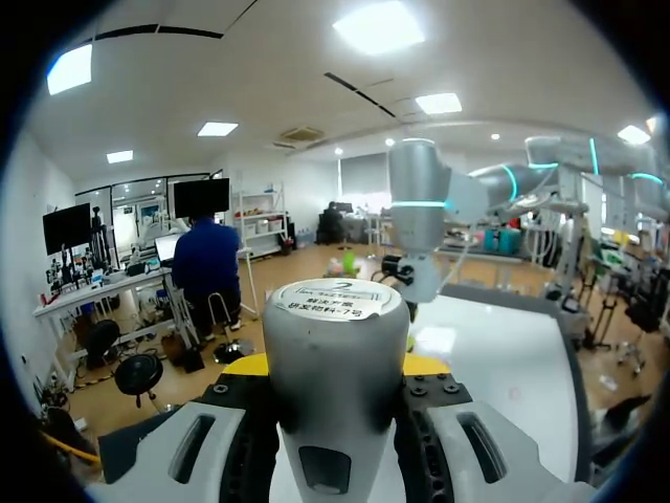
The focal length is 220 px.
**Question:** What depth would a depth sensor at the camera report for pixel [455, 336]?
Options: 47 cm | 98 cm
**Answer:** 47 cm

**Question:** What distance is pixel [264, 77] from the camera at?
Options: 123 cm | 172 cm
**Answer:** 172 cm

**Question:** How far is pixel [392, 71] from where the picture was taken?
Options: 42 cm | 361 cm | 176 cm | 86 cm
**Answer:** 176 cm

